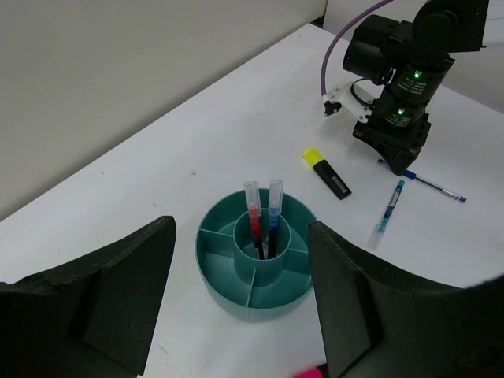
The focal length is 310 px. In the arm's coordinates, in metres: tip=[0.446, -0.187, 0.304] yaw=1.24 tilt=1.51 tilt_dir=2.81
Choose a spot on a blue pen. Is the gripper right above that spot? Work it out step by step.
Blue pen: at (380, 227)
Where the gripper would land: (245, 341)
Offset right in the picture: about 0.201 m
Offset up in the picture: about 0.159 m
Picture right, in the arm's axes = (cos(yaw), sin(yaw)) = (cos(1.24), sin(1.24)) = (0.325, 0.946)
Picture up, in the arm's axes = (-sin(yaw), cos(yaw)) = (-0.946, 0.325)
Move = offset right * picture right + offset up * picture up = 0.201 * (0.325, 0.946) + 0.159 * (-0.946, 0.325) = (-0.085, 0.242) m
Goal = tip + move = (0.446, -0.187) + (-0.085, 0.242) = (0.361, 0.055) m
Distance to move = sqrt((-0.085)^2 + 0.242^2) = 0.256 m
Lined up (within 0.02 m)? 0.256 >= 0.02, so no
